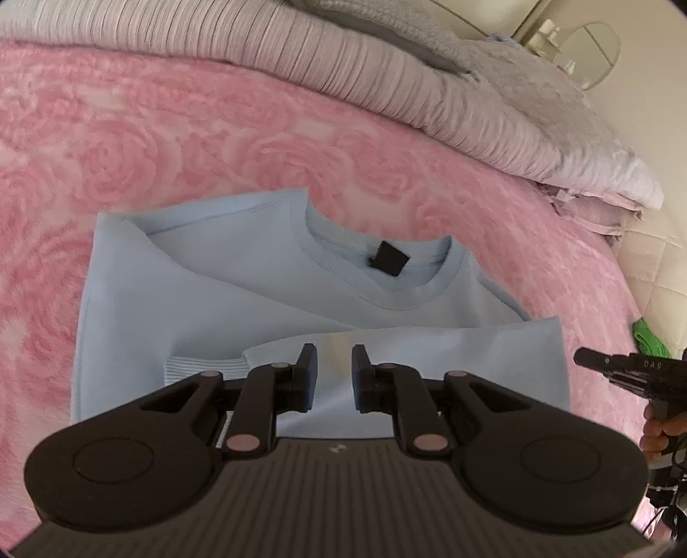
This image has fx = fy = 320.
The 3D distance between the light blue sweatshirt at (258, 301) and the black label at (389, 258) comes to 128 mm.
Checking the bunched grey-pink duvet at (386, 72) against the pink rose-pattern blanket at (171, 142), the farther from the camera turns out to be the bunched grey-pink duvet.
Of the light blue sweatshirt and the black label, the one farther from the camera is the black label.
A straight line from the pink rose-pattern blanket to the bunched grey-pink duvet would be 326 mm long.
The black label is approximately 28 mm in width.
